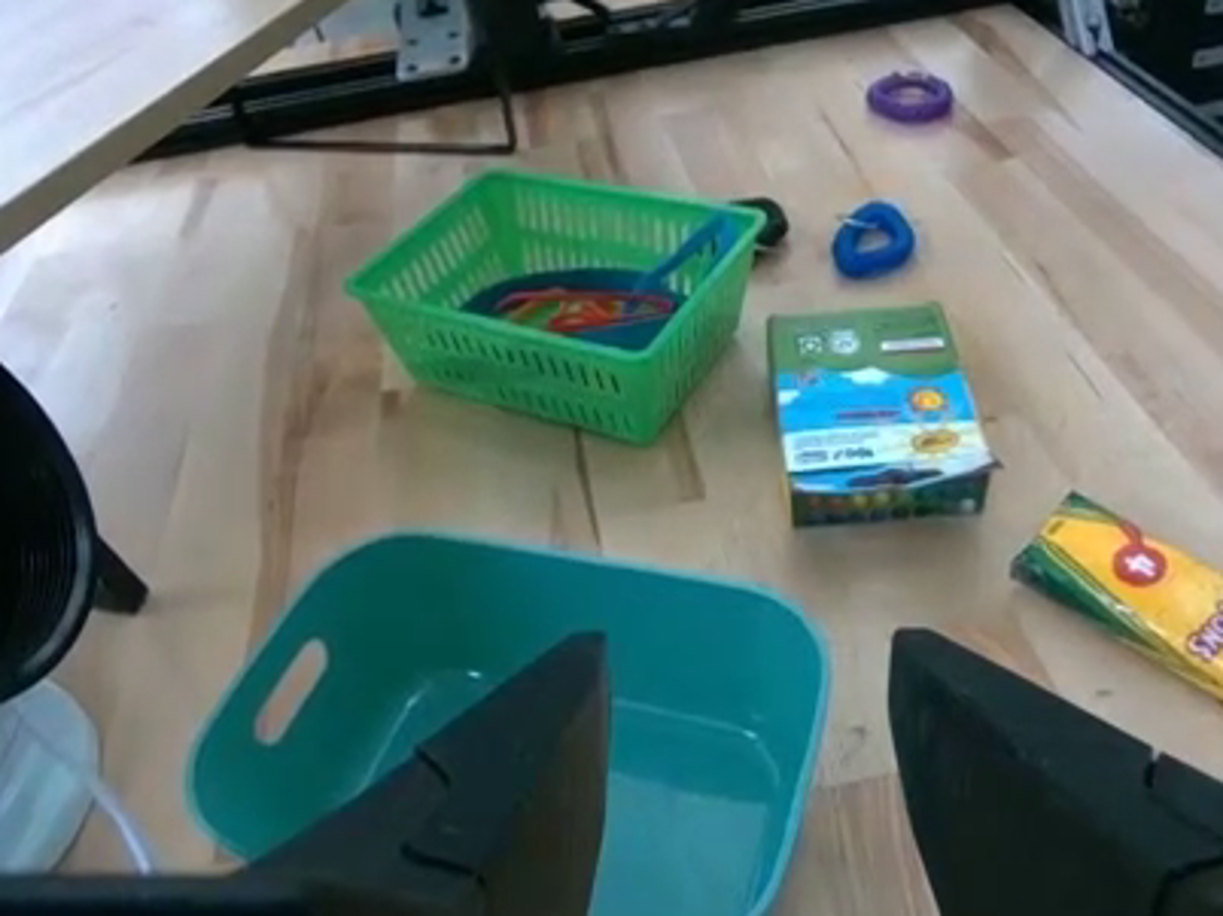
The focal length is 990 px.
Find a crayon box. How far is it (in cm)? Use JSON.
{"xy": [883, 448], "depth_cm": 34.9}
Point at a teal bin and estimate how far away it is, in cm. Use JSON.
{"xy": [430, 610], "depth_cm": 30.8}
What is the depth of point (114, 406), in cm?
46.8
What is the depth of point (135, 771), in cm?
31.7
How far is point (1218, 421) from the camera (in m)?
0.38
